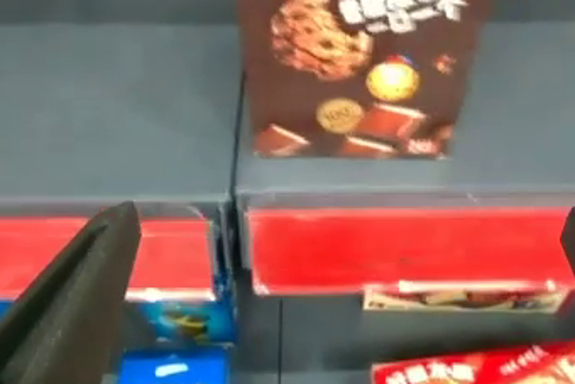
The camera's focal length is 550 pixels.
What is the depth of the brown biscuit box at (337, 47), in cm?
20.8
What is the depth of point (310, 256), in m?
0.25
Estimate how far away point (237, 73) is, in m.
0.30
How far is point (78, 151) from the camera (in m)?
0.27
